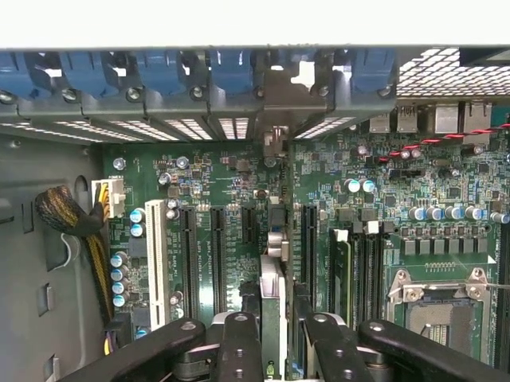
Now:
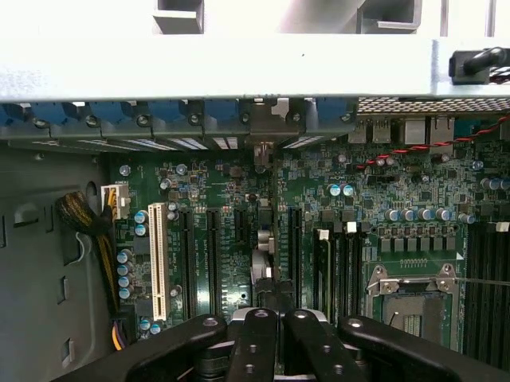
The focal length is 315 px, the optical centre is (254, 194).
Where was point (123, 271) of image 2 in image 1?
[117, 276]
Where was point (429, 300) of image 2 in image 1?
[457, 308]
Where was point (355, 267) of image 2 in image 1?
[376, 272]
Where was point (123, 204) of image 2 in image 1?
[116, 202]
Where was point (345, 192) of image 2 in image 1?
[365, 189]
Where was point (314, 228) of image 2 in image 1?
[330, 227]
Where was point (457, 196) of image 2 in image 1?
[489, 193]
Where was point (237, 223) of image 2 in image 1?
[245, 222]
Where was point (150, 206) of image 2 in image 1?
[147, 203]
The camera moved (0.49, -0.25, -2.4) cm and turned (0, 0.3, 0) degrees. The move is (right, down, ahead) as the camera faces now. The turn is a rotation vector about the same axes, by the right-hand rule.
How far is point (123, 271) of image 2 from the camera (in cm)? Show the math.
In image 1: (117, 276)
Lens distortion: small
With the camera's turn undone = (117, 276) rotated by (0, -0.3, 0) degrees = (115, 276)
Shift in x = 115 - 123 = -8 px, too small to triangulate
Estimated depth ≈ 22.6 cm
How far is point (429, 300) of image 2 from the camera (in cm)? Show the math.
In image 1: (457, 308)
Lens distortion: small
With the camera's turn undone = (457, 308) rotated by (0, -0.3, 0) degrees = (455, 308)
Shift in x = 455 - 429 = 26 px
Pixels from centre = 455 - 254 = 201 px
Depth = (focal length · move right - pixels from centre · move ahead) / shift = (315 · 0.49 - 201 · (-2.4)) / 26 = (154.35 - (-482.4)) / 26 = 636.75 / 26 = 24.5 cm
